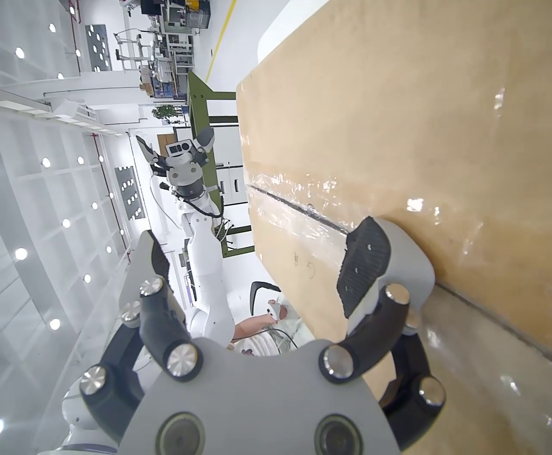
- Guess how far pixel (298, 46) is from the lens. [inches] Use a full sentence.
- The estimated depth of pixel (298, 46) from the camera is 5 inches.
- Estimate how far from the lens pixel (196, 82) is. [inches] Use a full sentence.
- The z-distance from the camera to pixel (196, 82) is 28 inches.
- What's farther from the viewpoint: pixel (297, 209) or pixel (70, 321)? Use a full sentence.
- Between pixel (297, 209) and pixel (70, 321), the more distant from the lens is pixel (70, 321).
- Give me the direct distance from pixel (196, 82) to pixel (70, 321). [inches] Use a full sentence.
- The direct distance between pixel (196, 82) and pixel (70, 321) works out to 247 inches.
